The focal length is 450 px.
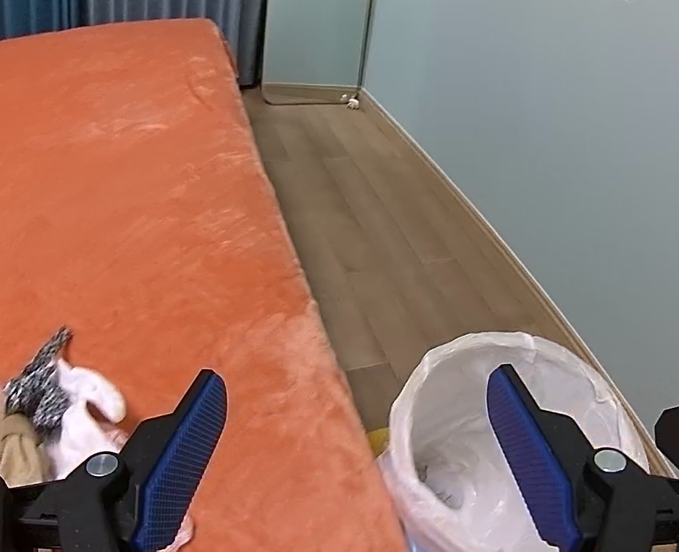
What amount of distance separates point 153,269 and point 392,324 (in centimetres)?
74.2

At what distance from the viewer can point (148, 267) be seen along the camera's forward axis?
1.509 ft

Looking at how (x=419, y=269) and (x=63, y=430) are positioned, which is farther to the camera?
(x=419, y=269)

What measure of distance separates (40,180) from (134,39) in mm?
753

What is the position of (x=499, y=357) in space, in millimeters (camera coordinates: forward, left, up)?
(431, -161, -84)

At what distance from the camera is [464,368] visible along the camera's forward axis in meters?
0.42

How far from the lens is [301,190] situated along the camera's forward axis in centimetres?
146.9

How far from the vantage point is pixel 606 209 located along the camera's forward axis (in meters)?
0.94

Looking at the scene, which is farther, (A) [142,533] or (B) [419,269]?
(B) [419,269]

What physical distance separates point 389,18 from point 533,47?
2.935ft

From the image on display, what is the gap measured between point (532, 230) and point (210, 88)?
93.0 cm

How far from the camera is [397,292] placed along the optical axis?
3.915 ft

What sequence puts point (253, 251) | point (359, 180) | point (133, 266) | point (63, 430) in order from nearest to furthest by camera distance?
point (63, 430) → point (133, 266) → point (253, 251) → point (359, 180)

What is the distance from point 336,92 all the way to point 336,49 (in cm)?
21.7

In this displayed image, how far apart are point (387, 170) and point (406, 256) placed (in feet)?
1.57

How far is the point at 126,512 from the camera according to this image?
0.228 ft

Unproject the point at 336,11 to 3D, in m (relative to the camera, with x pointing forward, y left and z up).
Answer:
(1.841, 0.022, 1.230)

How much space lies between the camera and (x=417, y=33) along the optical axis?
5.098 feet

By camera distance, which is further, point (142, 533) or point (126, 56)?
point (126, 56)

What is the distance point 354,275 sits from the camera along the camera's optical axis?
121.4 centimetres

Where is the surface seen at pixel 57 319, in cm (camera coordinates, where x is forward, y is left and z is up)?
(38.8, 28.4, -4.8)

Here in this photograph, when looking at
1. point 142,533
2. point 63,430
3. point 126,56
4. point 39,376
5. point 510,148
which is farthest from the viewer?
point 510,148

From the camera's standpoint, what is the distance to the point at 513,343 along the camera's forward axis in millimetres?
425
